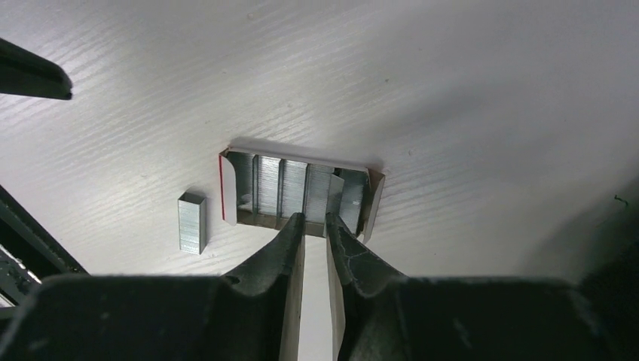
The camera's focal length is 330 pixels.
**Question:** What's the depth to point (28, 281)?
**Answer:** 9.1 in

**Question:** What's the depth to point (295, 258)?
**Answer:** 3.7 in

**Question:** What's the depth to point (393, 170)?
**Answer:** 6.0 in

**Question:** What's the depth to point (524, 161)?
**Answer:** 5.6 in

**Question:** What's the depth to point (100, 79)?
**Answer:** 5.9 in

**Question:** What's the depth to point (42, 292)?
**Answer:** 1.3 in

